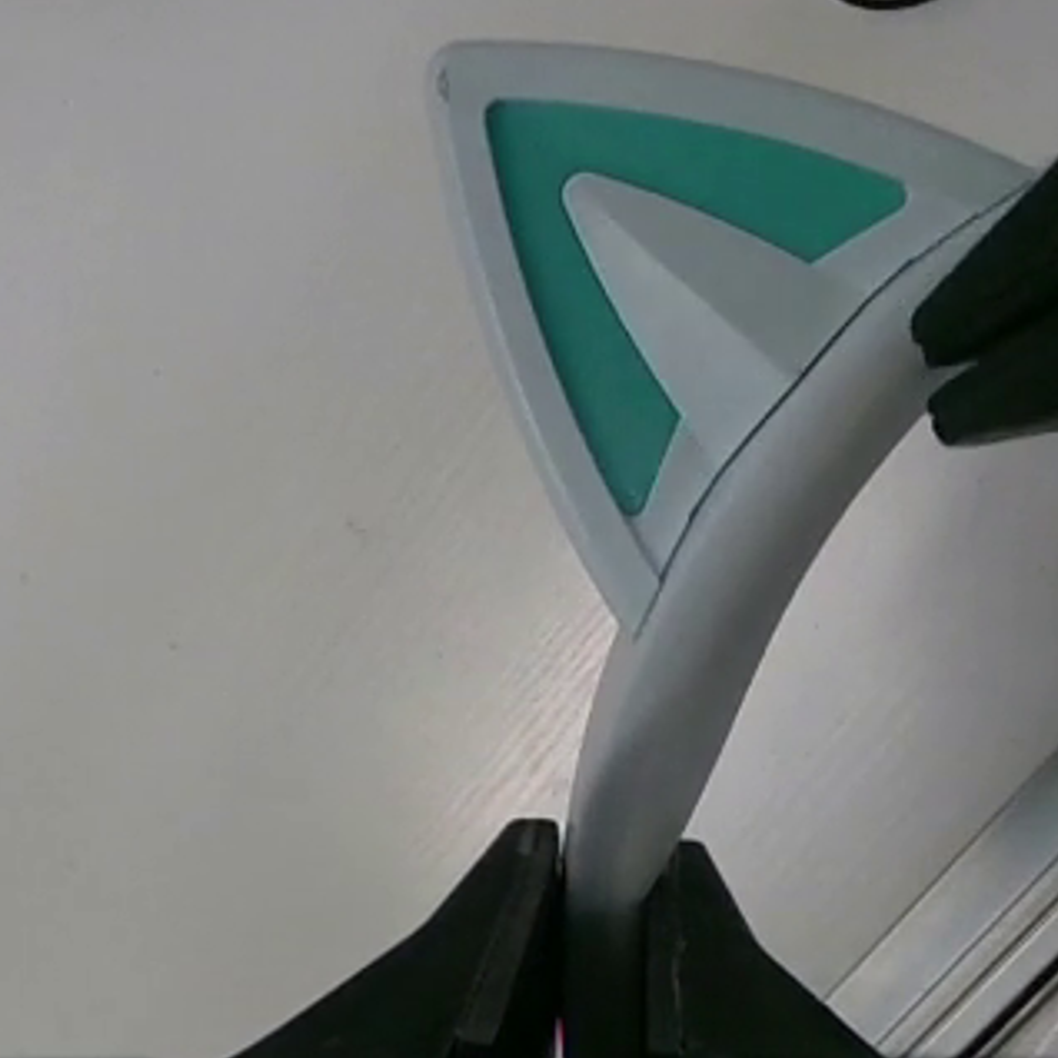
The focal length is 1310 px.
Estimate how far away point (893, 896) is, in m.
0.355
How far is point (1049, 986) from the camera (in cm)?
35.0
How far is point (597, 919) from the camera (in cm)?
12.7
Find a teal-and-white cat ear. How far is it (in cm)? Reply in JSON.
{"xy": [677, 224], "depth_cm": 11.3}
